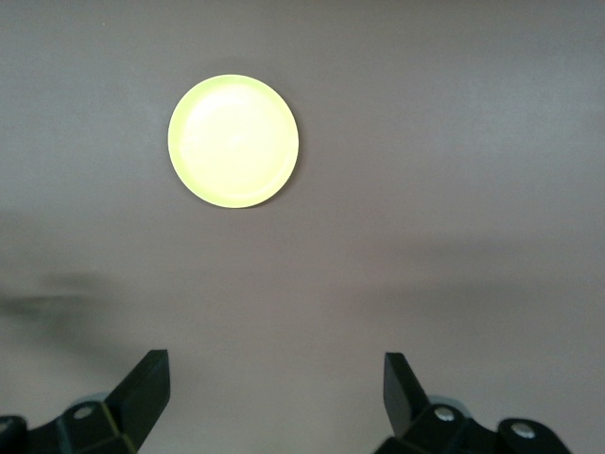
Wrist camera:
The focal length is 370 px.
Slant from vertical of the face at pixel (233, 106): 87°
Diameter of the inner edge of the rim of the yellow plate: 6.6in
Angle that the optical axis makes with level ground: 81°
